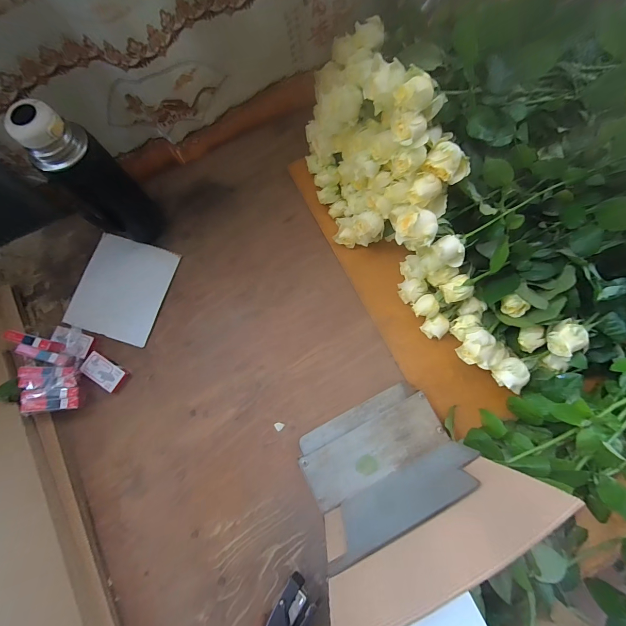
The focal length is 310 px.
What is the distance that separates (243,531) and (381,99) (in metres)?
0.628

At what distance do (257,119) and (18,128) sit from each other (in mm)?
388

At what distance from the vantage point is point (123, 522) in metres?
0.476

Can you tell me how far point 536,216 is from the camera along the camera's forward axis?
1.555 feet

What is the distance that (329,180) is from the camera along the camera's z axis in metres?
0.525

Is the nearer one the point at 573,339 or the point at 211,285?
the point at 573,339

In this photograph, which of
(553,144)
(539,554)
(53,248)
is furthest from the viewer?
(53,248)

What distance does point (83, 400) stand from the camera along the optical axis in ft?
1.641

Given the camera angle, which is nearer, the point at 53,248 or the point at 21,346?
the point at 21,346

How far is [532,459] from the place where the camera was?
1.337ft

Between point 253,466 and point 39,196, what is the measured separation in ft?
1.915

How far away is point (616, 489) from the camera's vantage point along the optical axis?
0.406 meters

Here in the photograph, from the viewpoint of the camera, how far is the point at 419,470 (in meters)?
0.436

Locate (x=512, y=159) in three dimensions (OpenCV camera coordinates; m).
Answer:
(0.285, -0.221, 0.436)

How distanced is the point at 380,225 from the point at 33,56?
19.93 inches

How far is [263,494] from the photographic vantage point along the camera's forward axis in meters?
0.492

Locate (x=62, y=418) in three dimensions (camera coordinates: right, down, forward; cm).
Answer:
(-39.8, 16.5, 49.3)

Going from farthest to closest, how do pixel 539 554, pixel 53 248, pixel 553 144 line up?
pixel 53 248
pixel 553 144
pixel 539 554

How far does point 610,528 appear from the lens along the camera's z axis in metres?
0.468

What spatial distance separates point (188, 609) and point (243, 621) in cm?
8.0

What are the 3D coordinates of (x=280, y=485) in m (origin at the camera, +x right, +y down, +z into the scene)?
(-0.052, 0.265, 0.494)

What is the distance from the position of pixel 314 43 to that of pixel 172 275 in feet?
1.531

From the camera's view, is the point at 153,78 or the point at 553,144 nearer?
the point at 153,78
